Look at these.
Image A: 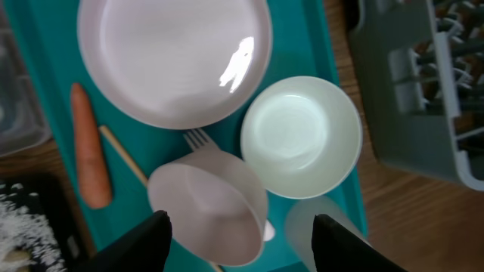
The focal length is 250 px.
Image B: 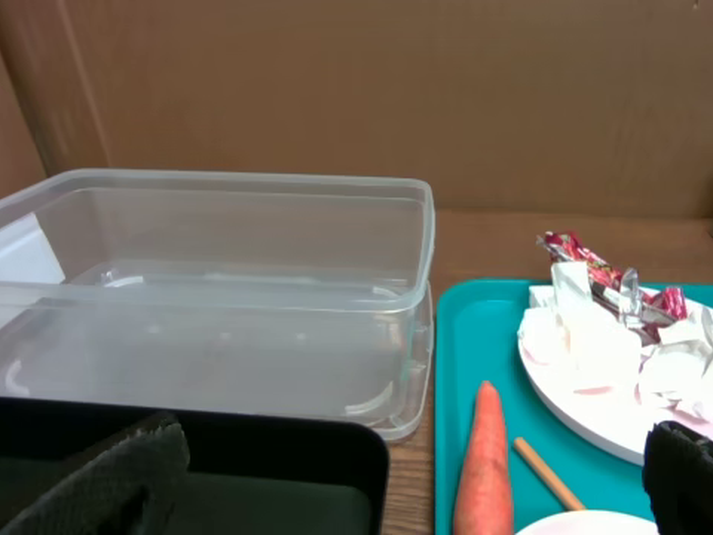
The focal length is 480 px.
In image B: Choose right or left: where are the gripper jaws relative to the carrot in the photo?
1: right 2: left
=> 2: left
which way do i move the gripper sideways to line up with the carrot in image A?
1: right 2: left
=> 2: left
